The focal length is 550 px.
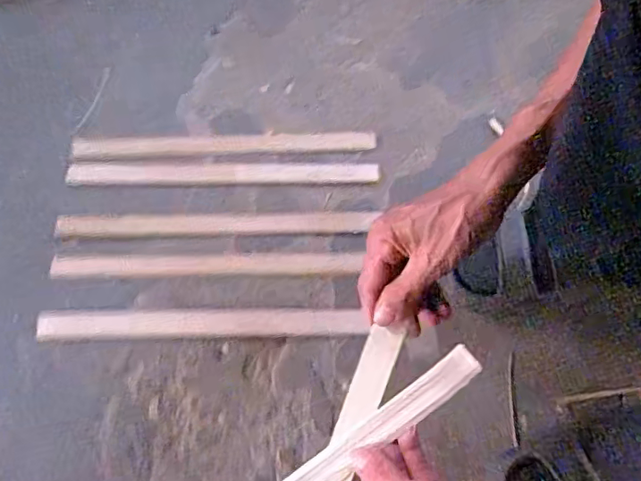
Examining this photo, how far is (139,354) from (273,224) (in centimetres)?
18.3

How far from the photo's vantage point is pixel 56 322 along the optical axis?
1.759 ft

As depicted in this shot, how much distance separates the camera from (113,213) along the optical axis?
1.917 feet

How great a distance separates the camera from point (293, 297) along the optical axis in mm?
547

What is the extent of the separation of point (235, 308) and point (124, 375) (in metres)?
0.12

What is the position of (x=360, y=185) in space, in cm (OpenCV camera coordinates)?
(4.4, -6.0, 59.1)

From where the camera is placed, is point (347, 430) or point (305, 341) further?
point (305, 341)

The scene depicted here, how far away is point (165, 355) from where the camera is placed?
531mm

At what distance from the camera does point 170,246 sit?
22.37 inches

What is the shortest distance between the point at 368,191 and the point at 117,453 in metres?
0.35

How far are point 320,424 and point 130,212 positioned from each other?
0.963 feet

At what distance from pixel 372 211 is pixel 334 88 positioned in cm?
17.0

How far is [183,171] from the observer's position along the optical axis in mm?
596

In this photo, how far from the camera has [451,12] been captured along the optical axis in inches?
25.85

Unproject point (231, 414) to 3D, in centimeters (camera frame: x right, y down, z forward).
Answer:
(-8.3, 16.2, 51.2)

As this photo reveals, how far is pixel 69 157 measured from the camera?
60.6cm

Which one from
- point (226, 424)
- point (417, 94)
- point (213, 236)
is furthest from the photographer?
point (417, 94)

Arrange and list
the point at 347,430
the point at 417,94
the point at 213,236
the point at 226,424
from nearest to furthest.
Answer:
the point at 347,430 < the point at 226,424 < the point at 213,236 < the point at 417,94

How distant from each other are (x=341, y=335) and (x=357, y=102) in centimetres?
27.7

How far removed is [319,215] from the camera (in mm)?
578

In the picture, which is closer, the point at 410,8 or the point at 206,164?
the point at 206,164

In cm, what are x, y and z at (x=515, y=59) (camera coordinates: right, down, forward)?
(23.0, -21.4, 63.7)

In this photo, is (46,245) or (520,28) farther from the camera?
(520,28)
